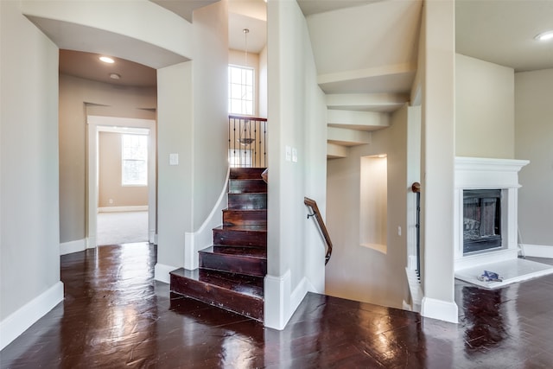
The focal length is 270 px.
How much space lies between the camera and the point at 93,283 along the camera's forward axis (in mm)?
3018

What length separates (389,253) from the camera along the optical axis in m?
4.04

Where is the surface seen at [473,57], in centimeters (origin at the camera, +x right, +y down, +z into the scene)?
(288, -185, 394)

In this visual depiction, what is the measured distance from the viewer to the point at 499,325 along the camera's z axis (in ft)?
7.38

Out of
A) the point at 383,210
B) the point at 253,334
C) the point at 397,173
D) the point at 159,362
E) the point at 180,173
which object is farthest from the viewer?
the point at 383,210

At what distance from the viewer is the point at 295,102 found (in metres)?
2.48

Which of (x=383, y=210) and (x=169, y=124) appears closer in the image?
(x=169, y=124)

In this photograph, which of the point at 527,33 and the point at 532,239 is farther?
the point at 532,239

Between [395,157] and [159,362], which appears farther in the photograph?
[395,157]

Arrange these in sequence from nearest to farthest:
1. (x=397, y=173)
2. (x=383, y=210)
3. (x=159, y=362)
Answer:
1. (x=159, y=362)
2. (x=397, y=173)
3. (x=383, y=210)

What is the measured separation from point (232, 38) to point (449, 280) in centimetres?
603

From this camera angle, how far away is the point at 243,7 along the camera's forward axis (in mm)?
5121

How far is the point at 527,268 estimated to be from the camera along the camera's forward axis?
12.1 ft

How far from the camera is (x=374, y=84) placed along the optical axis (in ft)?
10.7

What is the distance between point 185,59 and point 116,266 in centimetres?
279

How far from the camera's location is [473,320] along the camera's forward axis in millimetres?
2322

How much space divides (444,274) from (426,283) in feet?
0.53

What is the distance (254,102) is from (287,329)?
5714mm

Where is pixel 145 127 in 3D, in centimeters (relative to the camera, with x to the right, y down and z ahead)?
(-239, -104, 493)

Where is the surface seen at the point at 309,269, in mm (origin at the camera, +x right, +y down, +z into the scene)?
(386, 982, 3137)

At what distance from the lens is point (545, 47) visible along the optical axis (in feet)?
12.1

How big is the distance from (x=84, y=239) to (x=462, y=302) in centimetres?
536

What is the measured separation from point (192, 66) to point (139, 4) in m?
0.68
